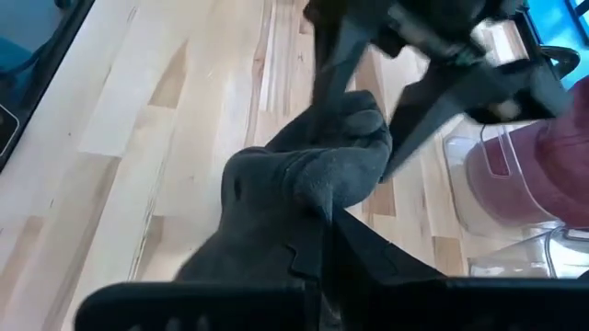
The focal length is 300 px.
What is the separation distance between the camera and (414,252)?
33.9 centimetres

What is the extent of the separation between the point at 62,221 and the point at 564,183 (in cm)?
51.7

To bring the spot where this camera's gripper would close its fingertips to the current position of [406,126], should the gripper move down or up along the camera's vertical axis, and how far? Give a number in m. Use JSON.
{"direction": "up", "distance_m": 0.040}

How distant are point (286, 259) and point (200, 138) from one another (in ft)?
0.98

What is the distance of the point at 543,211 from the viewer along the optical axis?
344 mm

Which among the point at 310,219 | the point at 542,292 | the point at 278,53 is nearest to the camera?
the point at 542,292

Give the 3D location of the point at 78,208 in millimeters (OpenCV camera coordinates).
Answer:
(-210, 40, 280)

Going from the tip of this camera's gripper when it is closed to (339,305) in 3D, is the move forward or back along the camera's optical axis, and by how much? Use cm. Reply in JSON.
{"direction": "back", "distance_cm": 2.3}

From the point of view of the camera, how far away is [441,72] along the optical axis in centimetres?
16.6

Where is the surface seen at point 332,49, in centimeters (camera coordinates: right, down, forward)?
(1.5, -5.5, 14.0)

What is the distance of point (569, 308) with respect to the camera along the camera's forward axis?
0.04m

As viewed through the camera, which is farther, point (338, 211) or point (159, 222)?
point (159, 222)

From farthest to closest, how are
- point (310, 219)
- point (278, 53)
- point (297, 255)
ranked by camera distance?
1. point (278, 53)
2. point (310, 219)
3. point (297, 255)

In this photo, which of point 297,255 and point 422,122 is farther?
point 422,122

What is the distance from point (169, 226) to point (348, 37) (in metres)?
0.25

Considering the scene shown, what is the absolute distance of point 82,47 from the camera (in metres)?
0.35

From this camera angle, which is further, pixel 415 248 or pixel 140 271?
pixel 415 248

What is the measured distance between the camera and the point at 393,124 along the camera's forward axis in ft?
0.56

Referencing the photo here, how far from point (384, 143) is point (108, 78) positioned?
346mm

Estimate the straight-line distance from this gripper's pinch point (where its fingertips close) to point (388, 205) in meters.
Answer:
0.27

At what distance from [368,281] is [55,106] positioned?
385mm

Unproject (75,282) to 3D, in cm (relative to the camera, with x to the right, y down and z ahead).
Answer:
(-19.5, 10.1, 25.6)

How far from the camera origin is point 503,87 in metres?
0.15

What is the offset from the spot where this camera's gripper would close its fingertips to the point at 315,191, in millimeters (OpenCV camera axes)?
(-6, -10, -10)

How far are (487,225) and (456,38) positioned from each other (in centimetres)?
30.4

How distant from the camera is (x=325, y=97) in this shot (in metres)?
0.14

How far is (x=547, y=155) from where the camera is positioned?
343 millimetres
